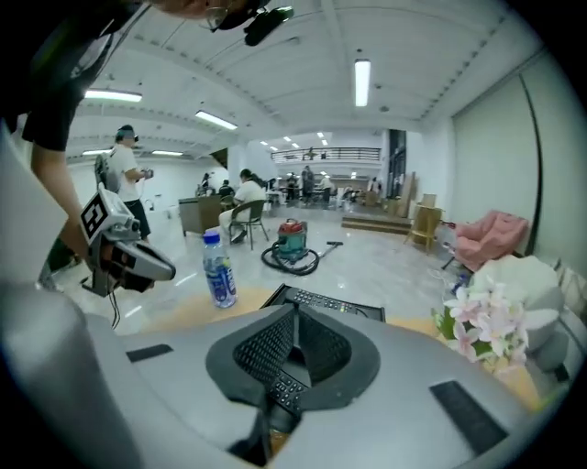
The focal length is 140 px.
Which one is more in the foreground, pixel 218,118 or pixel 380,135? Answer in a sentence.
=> Pixel 218,118 is nearer the lens.
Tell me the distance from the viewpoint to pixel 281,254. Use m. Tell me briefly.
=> 1.6 metres from the camera.
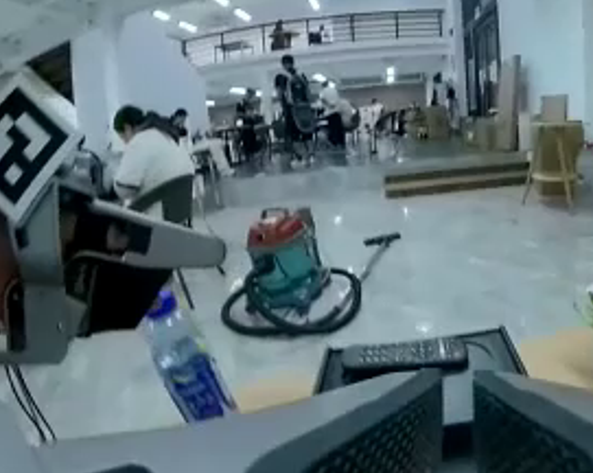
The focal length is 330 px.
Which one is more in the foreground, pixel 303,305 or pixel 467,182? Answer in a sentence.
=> Pixel 303,305 is nearer the lens.
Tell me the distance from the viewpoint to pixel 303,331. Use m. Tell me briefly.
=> 1.5 metres from the camera.
